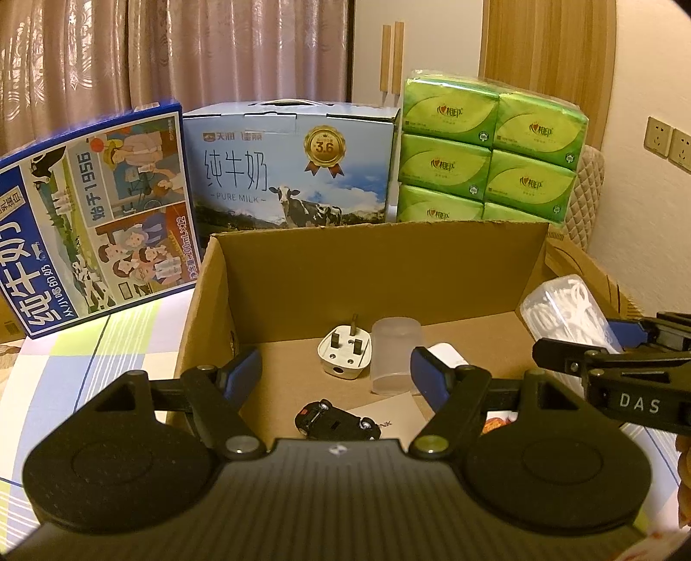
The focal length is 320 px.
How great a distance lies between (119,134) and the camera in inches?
9.31

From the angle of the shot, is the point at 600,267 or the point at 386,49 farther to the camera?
the point at 386,49

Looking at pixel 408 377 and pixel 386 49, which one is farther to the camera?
pixel 386 49

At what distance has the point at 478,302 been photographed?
1.100 feet

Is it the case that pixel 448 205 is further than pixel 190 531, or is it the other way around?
pixel 448 205

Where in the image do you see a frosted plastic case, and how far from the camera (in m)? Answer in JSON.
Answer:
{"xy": [395, 356], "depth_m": 0.279}

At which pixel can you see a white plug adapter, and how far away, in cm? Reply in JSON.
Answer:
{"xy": [344, 351], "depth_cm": 28.7}

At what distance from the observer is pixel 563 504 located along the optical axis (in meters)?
0.034

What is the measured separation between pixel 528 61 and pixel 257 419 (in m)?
0.738

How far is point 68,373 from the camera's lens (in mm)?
250

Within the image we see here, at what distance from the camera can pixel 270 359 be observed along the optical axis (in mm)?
299

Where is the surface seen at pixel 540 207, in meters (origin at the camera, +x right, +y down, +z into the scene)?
(0.290, -0.095, 0.388)

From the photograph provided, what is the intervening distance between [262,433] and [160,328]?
176mm

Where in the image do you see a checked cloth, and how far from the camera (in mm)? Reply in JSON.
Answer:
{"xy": [86, 358], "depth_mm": 272}

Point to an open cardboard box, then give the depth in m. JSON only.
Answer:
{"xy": [366, 259], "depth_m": 0.272}

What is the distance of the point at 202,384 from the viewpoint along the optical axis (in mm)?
87

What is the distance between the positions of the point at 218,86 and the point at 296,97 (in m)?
0.309

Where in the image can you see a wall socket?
(664, 141)

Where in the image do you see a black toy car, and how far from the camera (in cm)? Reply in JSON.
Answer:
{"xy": [334, 420], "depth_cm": 21.2}

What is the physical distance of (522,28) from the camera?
40.7cm

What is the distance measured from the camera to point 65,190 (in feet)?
0.751

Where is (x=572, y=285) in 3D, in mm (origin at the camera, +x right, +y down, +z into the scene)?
(162, 8, 179)

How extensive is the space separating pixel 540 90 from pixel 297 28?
2.970ft
